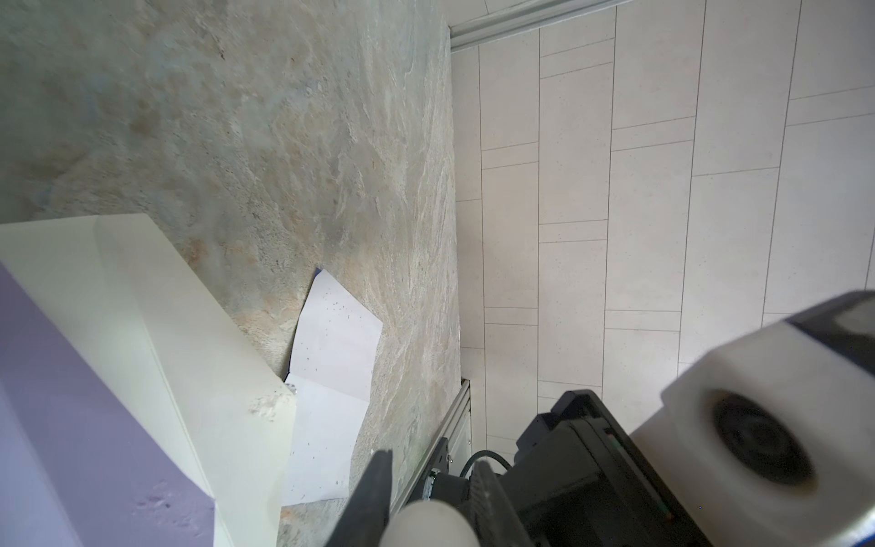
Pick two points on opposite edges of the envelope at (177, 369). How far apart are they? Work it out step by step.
Physical span ≈ 18.2 cm
Opposite edges: (63, 219), (280, 504)
Apparent span = √((280 - 63)² + (504 - 219)²) = 358 px
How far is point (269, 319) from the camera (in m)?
0.218
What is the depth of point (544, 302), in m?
0.691
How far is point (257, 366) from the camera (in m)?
0.170
